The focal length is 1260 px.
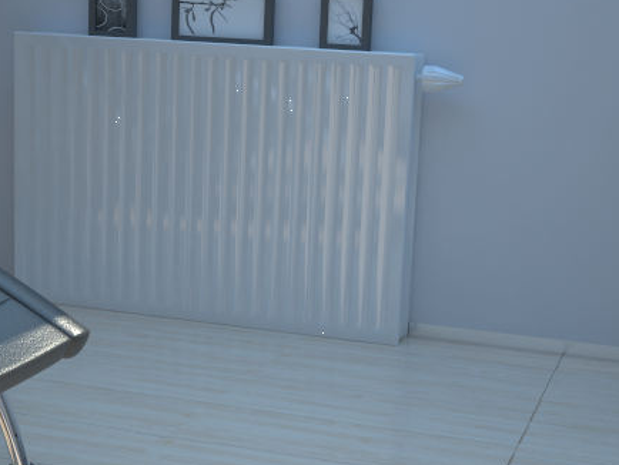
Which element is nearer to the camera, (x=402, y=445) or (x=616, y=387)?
(x=402, y=445)

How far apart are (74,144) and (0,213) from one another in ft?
1.39

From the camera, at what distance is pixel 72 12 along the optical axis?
3.78 metres

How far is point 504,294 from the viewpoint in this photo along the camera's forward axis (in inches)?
138

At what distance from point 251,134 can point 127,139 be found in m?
0.38

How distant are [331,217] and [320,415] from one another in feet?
2.57

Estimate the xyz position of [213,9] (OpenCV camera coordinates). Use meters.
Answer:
(-0.27, -0.63, 3.59)

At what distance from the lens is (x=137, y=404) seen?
289 centimetres

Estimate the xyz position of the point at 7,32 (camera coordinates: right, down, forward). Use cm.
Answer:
(-91, -61, 386)

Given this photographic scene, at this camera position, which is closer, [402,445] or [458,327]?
[402,445]

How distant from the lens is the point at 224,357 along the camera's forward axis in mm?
3304

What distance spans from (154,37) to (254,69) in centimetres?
39

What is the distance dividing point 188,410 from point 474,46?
4.22ft

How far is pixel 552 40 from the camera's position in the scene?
3.36m

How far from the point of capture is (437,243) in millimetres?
3541

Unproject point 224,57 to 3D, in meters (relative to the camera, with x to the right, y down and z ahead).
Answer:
(-0.23, -0.48, 3.52)

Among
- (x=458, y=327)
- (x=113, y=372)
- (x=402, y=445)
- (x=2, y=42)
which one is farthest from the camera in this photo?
(x=2, y=42)

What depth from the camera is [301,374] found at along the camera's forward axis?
125 inches

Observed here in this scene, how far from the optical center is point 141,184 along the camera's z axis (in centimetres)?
366

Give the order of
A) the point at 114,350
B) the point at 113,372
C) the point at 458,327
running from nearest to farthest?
the point at 113,372 → the point at 114,350 → the point at 458,327

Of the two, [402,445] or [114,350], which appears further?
[114,350]

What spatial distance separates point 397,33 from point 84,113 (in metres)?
0.93

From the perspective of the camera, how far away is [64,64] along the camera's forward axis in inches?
145
